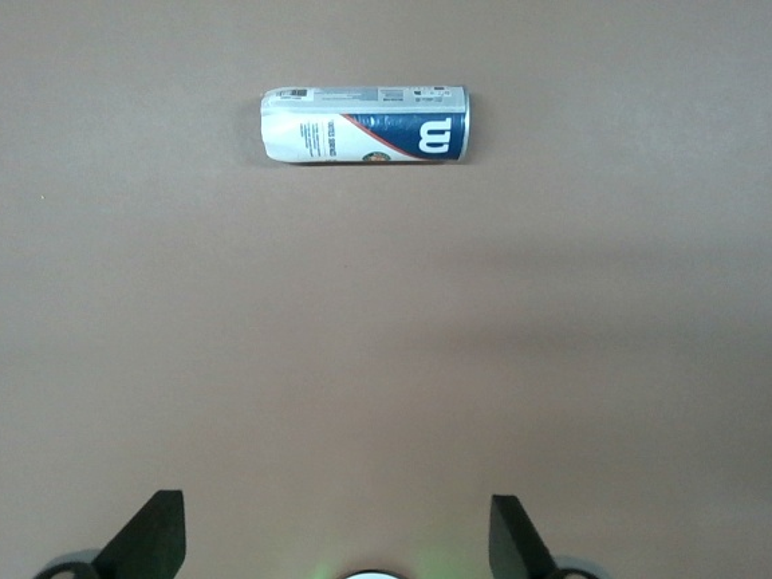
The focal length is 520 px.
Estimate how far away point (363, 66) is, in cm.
57.1
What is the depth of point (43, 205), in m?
0.612
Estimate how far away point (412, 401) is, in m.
0.676
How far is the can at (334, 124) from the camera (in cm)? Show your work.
Physical span: about 20.7 cm
Opposite edges: (261, 125), (468, 123)
Span in pixels = sqrt((468 - 261)^2 + (125 - 123)^2) = 207 px
Depth = focal length * physical span / span in pixels = 520 * 20.7 / 207 = 52.0 cm
